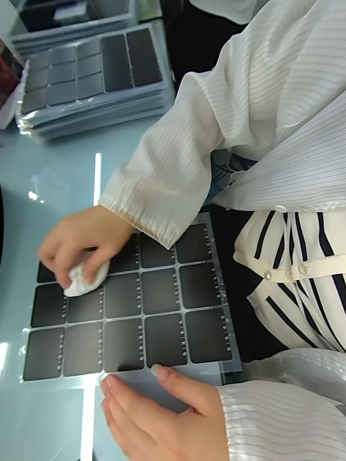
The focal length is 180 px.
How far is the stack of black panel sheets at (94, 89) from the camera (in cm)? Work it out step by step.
Endpoints: (17, 108), (170, 73)
Actual size ≈ 31.9 cm
Size in pixels = √((170 - 17)² + (108 - 73)²) = 157 px
Distance = focal length × actual size / size in pixels = 180 × 31.9 / 157 = 36.6 cm
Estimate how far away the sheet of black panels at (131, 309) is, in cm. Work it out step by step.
Endpoints: (24, 362), (241, 363)
Actual size ≈ 29.7 cm
Size in pixels = √((241 - 24)² + (363 - 362)²) = 217 px
Distance = focal length × actual size / size in pixels = 180 × 29.7 / 217 = 24.6 cm
